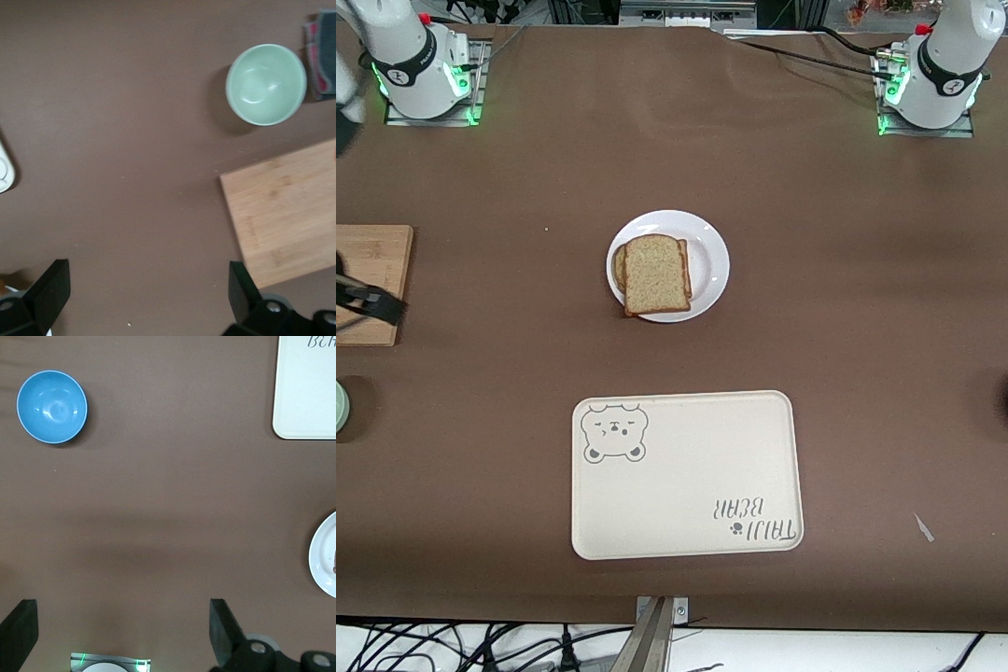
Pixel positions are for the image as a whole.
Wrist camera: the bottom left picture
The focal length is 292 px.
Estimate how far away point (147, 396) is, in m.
0.59
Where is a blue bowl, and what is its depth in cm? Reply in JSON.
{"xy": [52, 407], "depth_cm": 58.7}
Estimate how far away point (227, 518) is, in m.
0.64
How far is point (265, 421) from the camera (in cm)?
59.9
